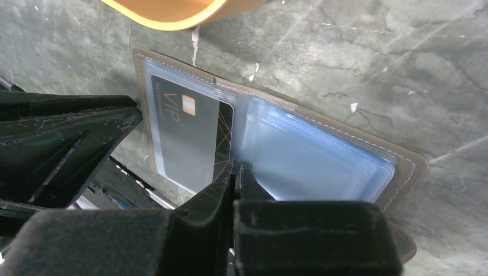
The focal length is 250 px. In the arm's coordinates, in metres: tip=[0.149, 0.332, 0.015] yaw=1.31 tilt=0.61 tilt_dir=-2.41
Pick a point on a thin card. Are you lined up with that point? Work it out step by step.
Thin card: pixel (194, 115)
Where the gripper would land, going straight down: (245, 161)
Gap right in the picture ~ -0.033 m
Gap up in the picture ~ 0.025 m
Picture right, in the arm's axes = (cos(yaw), sin(yaw)) = (cos(1.31), sin(1.31)) = (0.258, 0.966)
Picture up, in the arm's axes = (-sin(yaw), cos(yaw)) = (-0.966, 0.258)
Move = gap right * picture right + gap up * picture up = -0.033 * (0.258, 0.966) + 0.025 * (-0.966, 0.258) = (-0.033, -0.025) m
New position = tip + move = (0.149, 0.332) + (-0.033, -0.025) = (0.116, 0.307) m
Distance to move = sqrt((-0.033)**2 + (-0.025)**2) = 0.041 m
Lined up (within 0.02 m)? 0.041 >= 0.02, so no
